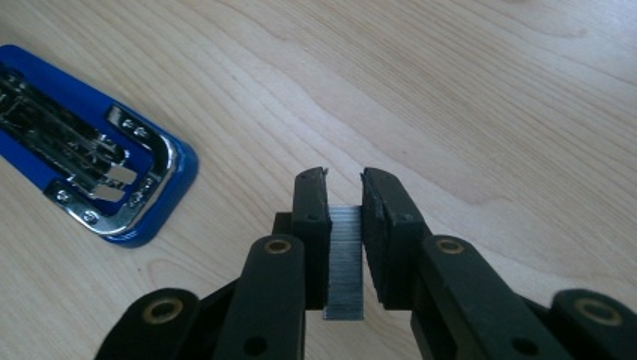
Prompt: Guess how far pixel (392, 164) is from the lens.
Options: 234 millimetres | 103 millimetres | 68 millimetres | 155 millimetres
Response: 155 millimetres

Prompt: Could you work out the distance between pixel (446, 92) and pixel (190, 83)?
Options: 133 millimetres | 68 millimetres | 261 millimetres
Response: 133 millimetres

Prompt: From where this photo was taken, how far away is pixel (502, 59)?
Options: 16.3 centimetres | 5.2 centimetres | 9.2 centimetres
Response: 16.3 centimetres

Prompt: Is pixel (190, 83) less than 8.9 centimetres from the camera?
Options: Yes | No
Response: No

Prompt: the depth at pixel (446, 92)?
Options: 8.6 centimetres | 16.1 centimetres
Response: 16.1 centimetres

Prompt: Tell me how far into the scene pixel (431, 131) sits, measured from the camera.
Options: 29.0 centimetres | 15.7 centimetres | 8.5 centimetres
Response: 15.7 centimetres

